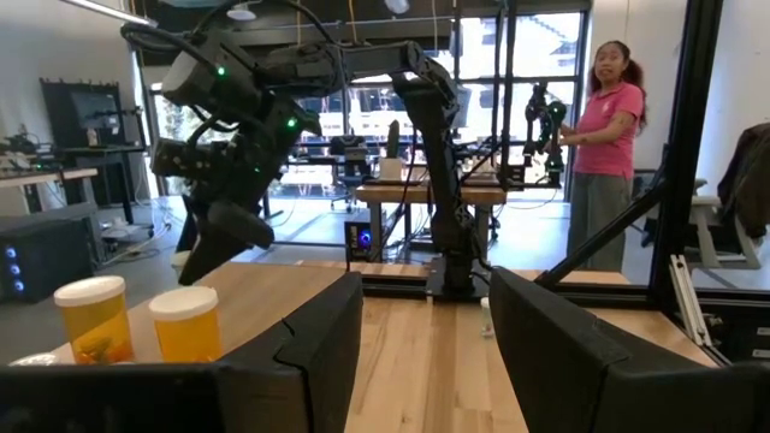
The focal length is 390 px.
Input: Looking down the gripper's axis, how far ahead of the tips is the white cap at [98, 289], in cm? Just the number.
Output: 17.3
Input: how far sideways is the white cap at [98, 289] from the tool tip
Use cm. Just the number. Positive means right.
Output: -24.3
